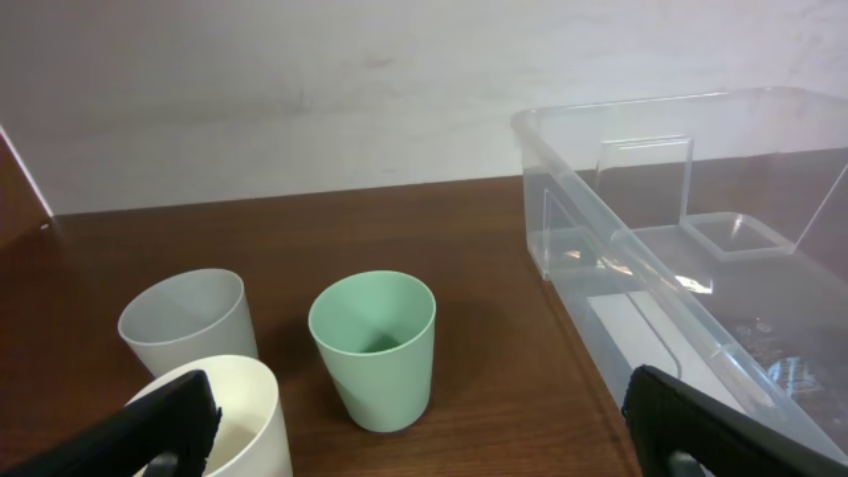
[request] what depth is the green cup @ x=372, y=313 at
A rough figure will do.
[reply] 30 cm
[request] what depth is the container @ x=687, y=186 at
A rough figure will do.
[reply] 44 cm
[request] Operator question: is the container on the right of the gripper?
[reply] yep
[request] Relative to where the hand is now, is the green cup left or right?
[reply] left
